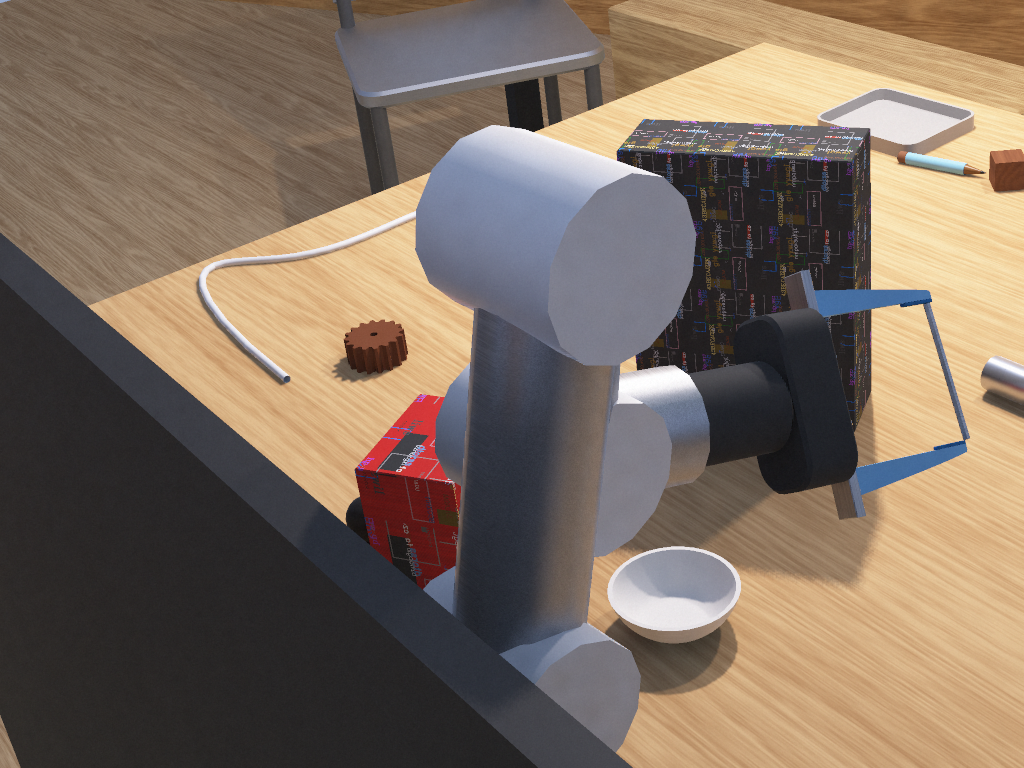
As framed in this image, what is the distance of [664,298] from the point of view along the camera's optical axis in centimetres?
61.4

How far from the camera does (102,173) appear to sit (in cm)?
374.3

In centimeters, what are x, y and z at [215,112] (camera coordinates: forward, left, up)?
(401.4, 76.4, 69.9)

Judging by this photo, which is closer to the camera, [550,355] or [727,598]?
[550,355]

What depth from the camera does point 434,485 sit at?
38.69 inches

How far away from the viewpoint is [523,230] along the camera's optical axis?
1.910 feet

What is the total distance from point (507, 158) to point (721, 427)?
20.9cm

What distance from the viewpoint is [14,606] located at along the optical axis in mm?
1195

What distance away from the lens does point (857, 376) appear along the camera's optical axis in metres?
1.123

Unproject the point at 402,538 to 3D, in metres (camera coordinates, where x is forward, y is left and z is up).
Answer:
(1.020, 0.072, -0.101)

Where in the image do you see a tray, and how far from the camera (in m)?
[901,120], 1.605 m

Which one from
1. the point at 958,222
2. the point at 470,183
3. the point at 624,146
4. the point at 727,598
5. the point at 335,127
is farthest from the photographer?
the point at 335,127

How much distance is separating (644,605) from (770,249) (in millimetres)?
270

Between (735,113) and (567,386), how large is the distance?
112.8 centimetres

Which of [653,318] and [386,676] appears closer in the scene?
[386,676]

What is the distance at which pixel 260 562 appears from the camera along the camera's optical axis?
59.5 centimetres

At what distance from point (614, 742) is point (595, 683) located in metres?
0.040

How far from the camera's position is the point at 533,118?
3.260 meters
